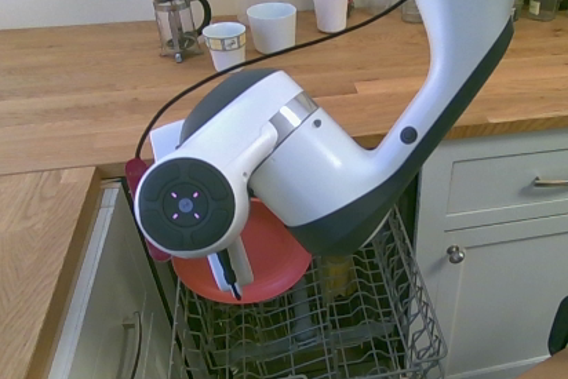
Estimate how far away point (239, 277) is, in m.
0.569
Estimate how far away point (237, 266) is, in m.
0.567
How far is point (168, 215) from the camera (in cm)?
38.9
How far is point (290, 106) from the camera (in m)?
0.440
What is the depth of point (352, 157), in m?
0.457
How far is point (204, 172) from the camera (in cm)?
38.8
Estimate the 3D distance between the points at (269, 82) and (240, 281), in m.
0.232
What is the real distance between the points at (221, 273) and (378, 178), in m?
0.210
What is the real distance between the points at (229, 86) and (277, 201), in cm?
10.2
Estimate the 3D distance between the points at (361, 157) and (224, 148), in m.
0.119
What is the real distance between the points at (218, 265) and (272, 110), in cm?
19.5
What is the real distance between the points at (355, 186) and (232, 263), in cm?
19.4
